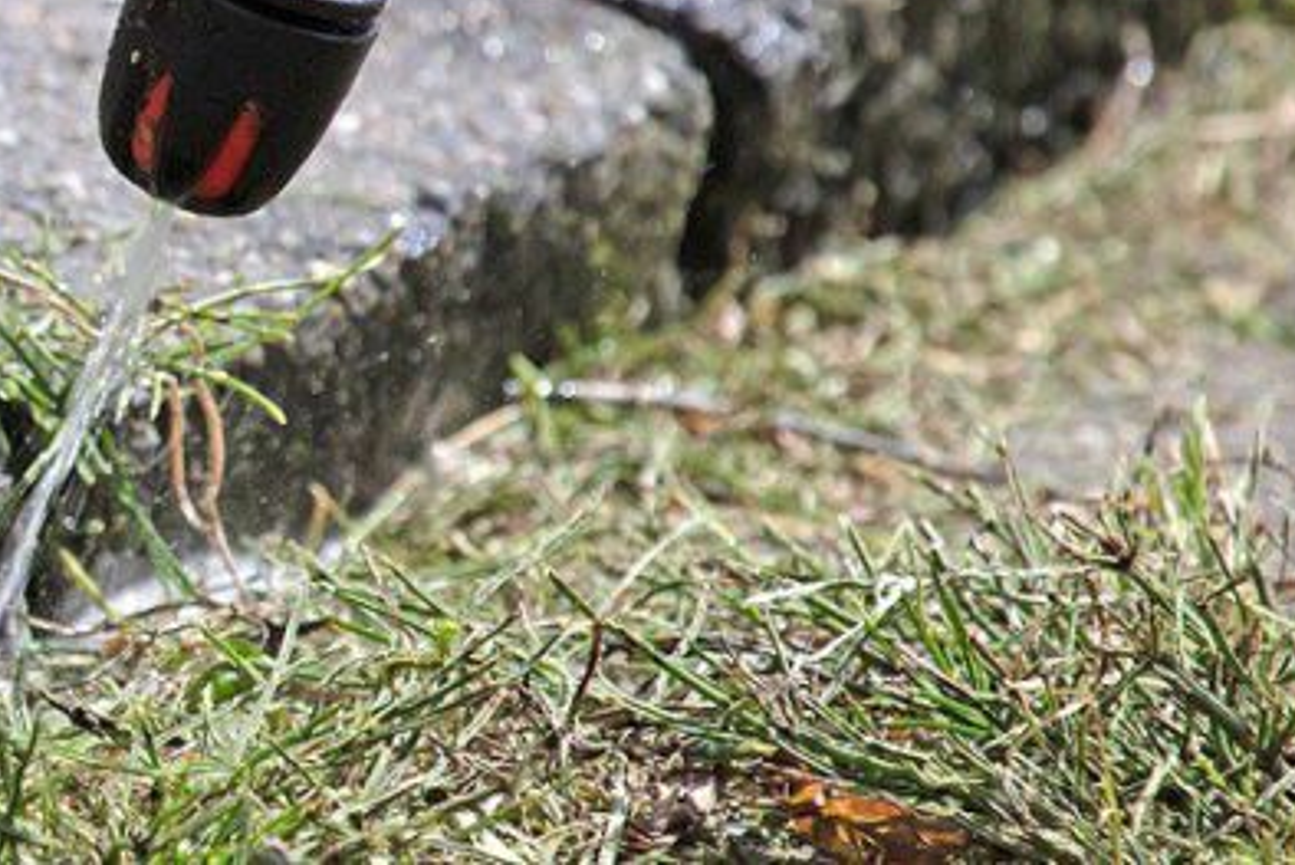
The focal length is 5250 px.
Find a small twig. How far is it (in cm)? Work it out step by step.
Pixel: (767, 422)
Edges: (550, 383), (1004, 475)
Size in the image = √((1004 − 550)² + (475 − 383)²) = 463 px
Real size ≈ 6.0 cm
Distance from the camera = focal length × real size / size in the image = 5250 × 6.0 / 463 = 68.0 cm
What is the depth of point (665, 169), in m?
0.69
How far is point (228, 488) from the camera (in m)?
0.62
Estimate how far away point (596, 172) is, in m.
0.68
